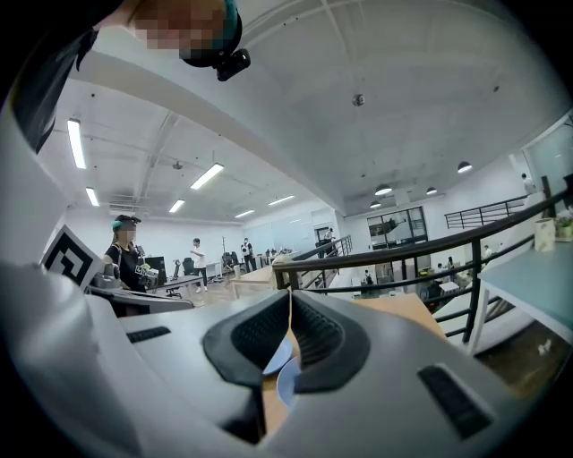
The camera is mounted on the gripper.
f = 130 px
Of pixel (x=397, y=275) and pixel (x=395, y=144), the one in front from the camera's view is pixel (x=395, y=144).
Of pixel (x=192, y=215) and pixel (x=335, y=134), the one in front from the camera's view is pixel (x=335, y=134).
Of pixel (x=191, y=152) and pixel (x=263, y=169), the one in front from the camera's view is pixel (x=191, y=152).
